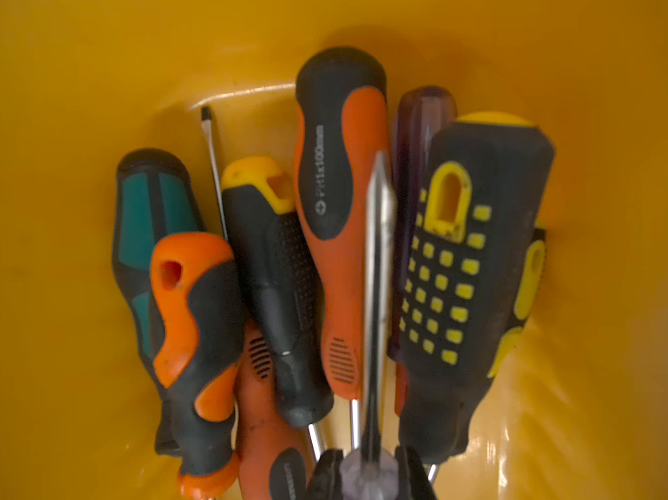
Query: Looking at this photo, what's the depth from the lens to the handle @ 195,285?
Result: I'd estimate 3.8in.
